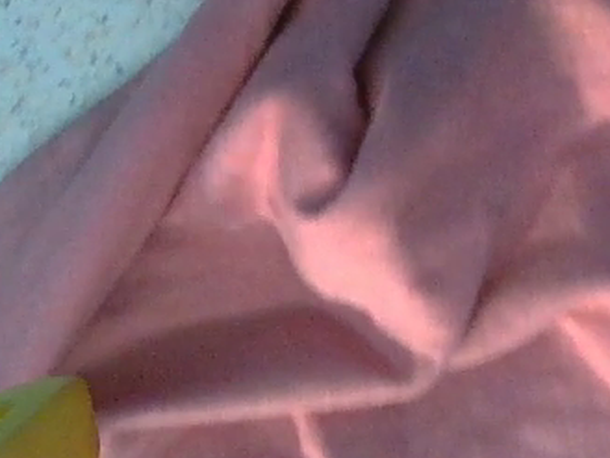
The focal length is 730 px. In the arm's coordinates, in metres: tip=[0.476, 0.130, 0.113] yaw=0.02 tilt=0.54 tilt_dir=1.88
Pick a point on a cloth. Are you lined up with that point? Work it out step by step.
Cloth: at (392, 267)
Spot straight below the gripper: (439, 312)
Error right in the picture: about -0.011 m
Error up in the picture: about 0.010 m
Picture right, in the arm's axes = (cos(yaw), sin(yaw)) = (cos(0.02), sin(0.02)) = (1.000, 0.020)
Picture up, in the arm's axes = (-sin(yaw), cos(yaw)) = (-0.020, 1.000)
Move = error right * picture right + error up * picture up = -0.011 * (1.000, 0.020) + 0.010 * (-0.020, 1.000) = (-0.011, 0.010) m
New position = tip + move = (0.476, 0.130) + (-0.011, 0.010) = (0.465, 0.140) m
Distance to move = sqrt((-0.011)^2 + 0.010^2) = 0.015 m
Lined up (within 0.02 m)? 0.015 < 0.02, so yes
